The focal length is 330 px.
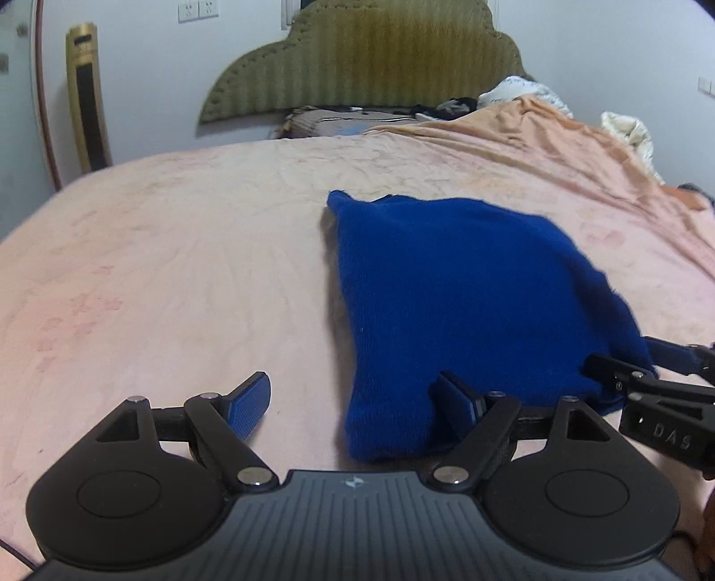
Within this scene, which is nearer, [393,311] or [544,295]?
[393,311]

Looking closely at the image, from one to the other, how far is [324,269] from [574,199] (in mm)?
417

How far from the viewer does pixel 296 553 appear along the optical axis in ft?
0.135

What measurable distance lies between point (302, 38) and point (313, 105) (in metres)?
0.315

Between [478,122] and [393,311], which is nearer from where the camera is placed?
[393,311]

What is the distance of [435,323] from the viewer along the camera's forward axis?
0.171 m

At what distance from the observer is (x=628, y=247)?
12.34 inches

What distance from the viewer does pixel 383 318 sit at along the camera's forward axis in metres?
0.170

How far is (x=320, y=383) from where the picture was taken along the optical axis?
0.177 meters

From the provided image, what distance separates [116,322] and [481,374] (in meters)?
0.246

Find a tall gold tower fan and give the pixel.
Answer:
(87,98)

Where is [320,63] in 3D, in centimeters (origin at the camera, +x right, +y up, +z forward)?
(-13.2, 97.8, 115.2)

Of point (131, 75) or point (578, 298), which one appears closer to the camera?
point (578, 298)

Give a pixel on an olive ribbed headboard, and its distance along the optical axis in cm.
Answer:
(370,58), 120.4 cm

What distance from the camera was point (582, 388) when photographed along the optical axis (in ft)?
0.441

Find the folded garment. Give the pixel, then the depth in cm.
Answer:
(464, 304), 18.3 cm

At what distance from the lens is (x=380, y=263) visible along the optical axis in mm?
203

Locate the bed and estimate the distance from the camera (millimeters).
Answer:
(178, 267), 262 millimeters

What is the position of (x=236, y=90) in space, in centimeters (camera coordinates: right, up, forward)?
(-46.5, 82.5, 110.2)

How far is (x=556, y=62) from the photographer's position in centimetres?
149.5

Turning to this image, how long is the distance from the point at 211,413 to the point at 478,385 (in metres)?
0.112
